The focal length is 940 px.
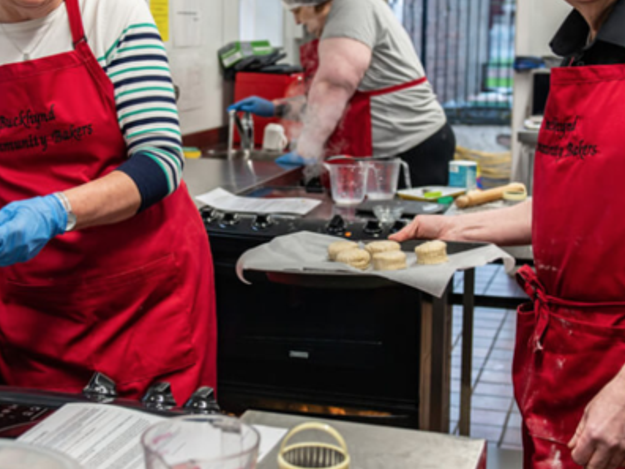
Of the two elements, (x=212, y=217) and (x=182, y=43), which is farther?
(x=182, y=43)

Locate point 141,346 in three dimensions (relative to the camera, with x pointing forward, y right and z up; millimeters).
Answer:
(1821, -329, -215)

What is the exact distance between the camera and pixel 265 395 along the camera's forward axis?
8.39 feet

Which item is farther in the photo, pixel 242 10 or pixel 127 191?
pixel 242 10

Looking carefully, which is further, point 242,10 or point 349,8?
point 242,10

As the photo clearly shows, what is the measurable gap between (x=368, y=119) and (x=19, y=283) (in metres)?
2.14

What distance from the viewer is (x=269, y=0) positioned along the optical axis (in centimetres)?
624

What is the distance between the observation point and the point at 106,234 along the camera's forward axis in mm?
1769

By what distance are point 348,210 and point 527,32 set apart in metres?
4.56

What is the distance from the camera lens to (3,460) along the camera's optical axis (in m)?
0.91

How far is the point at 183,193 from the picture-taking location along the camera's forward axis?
1.95 metres

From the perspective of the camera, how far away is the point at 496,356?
449 cm

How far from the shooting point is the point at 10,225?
4.86ft

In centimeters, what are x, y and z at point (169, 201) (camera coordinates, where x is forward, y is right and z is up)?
(186, -28, 7)

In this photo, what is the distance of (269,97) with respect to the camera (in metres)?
5.09

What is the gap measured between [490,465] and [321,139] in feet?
4.48

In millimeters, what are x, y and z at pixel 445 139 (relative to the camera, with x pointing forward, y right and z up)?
(3787, 541, 384)

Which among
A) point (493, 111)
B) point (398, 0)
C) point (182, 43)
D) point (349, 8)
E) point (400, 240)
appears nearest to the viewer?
point (400, 240)

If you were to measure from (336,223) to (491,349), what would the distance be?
2289 millimetres

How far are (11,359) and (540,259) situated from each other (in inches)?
40.6

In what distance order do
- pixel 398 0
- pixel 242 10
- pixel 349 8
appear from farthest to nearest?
pixel 398 0 > pixel 242 10 > pixel 349 8

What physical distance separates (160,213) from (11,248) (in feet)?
1.27

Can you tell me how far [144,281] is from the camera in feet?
5.94
